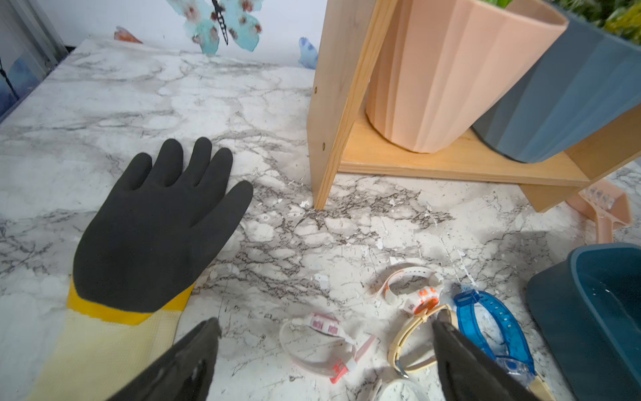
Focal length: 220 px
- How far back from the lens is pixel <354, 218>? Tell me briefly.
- 27.9 cm or so.
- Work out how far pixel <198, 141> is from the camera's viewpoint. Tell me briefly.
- Roughly 27.1 cm.
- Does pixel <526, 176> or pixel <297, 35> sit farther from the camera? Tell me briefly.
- Looks like pixel <297, 35>.
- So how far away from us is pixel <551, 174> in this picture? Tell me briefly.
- Looks like 27.4 cm.
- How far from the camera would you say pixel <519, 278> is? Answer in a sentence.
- It's roughly 27.7 cm from the lens.
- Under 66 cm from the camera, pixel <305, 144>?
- Yes
